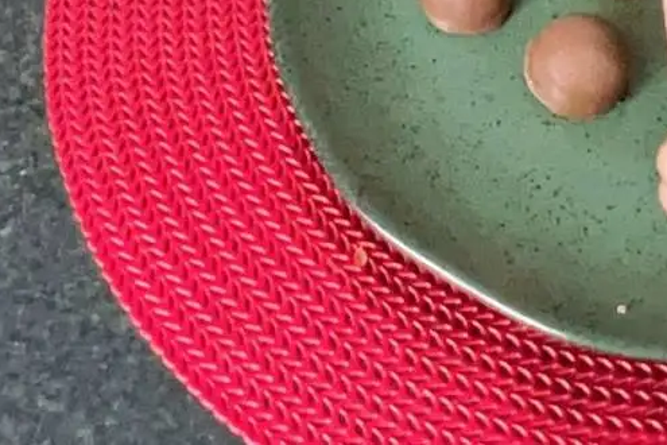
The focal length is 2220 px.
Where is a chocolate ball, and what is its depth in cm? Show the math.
Pixel: (577, 66)
Opposite edges: (524, 55), (629, 76)
Apparent size = sqrt((629 - 524)**2 + (76 - 55)**2) = 107 px
Physical size ~ 2.8 cm
Depth = focal length * physical size / apparent size = 2220 * 2.8 / 107 = 58.1 cm
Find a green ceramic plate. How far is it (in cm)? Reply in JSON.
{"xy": [474, 95], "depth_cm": 59.4}
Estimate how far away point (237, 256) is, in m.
0.58
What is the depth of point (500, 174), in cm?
57.9
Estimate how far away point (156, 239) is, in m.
0.58
